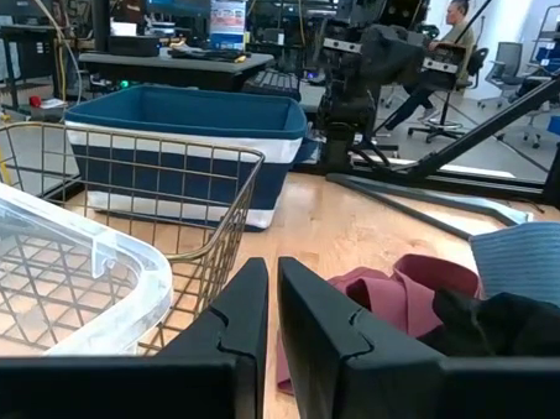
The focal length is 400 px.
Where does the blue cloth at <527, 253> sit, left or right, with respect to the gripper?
right
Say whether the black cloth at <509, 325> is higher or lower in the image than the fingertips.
lower
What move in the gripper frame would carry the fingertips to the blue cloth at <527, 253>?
21.2 centimeters right, 8.5 centimeters down and 17.2 centimeters forward
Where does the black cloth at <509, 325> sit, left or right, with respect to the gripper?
right
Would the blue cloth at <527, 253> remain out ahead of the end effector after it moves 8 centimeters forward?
yes
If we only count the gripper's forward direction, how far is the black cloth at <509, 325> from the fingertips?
approx. 10.4 centimeters
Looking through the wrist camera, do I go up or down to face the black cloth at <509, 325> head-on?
down
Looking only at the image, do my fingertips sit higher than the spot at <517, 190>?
no
